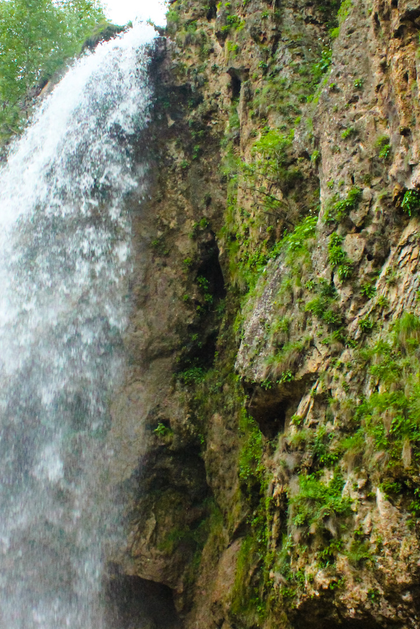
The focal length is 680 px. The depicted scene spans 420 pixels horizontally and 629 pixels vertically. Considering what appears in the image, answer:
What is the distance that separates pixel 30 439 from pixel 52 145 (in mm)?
8158

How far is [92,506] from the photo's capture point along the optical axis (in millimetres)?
13567

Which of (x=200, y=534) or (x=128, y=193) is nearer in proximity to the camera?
(x=200, y=534)

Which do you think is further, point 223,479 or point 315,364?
point 223,479

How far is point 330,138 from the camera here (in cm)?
1141

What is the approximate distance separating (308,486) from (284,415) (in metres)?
1.88

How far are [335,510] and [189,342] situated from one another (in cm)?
638

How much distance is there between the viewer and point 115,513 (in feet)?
44.0

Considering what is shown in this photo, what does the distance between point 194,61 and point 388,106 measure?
8686mm

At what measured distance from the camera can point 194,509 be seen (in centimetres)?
1352

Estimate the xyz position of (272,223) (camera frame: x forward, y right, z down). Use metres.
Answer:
(13.52, 1.22, -1.80)

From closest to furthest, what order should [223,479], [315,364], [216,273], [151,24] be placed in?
[315,364] < [223,479] < [216,273] < [151,24]

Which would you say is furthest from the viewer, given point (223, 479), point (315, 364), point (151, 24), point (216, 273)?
point (151, 24)

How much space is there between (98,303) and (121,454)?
3.56 metres

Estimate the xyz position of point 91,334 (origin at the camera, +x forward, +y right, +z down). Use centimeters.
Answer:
(1513, -267, 44)

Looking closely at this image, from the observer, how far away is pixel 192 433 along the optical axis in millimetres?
13867

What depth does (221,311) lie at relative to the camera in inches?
593

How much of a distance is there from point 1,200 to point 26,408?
7288 mm

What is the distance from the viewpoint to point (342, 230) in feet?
35.0

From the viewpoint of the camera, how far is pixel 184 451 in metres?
13.8

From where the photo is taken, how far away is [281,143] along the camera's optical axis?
13.4 metres

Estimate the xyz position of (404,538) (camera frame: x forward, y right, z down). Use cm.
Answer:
(815, 226, 261)

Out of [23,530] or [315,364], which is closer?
[315,364]
